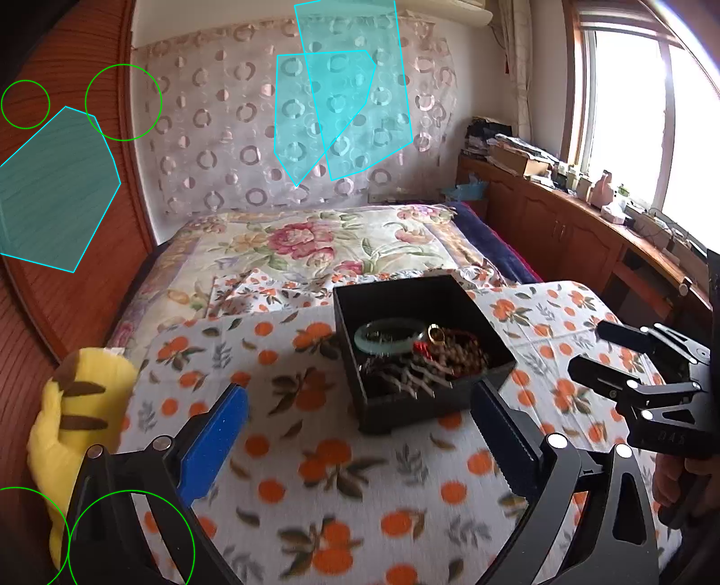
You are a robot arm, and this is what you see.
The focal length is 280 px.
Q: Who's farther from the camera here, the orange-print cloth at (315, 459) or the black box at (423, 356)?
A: The black box.
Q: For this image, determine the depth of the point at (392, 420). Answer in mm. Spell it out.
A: One hundred ninety-four millimetres.
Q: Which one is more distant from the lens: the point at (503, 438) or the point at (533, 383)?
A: The point at (533, 383).
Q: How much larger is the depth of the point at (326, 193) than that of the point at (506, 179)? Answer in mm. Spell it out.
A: Four hundred fifty-one millimetres.
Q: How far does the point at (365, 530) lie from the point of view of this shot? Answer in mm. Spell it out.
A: One hundred forty-six millimetres.
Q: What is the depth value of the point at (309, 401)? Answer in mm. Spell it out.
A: Two hundred thirty-two millimetres.
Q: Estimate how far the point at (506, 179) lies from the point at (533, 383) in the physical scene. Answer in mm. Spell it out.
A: One thousand seven hundred thirty-nine millimetres.
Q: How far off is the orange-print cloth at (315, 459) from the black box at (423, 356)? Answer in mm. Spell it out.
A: One hundred twenty-three millimetres.
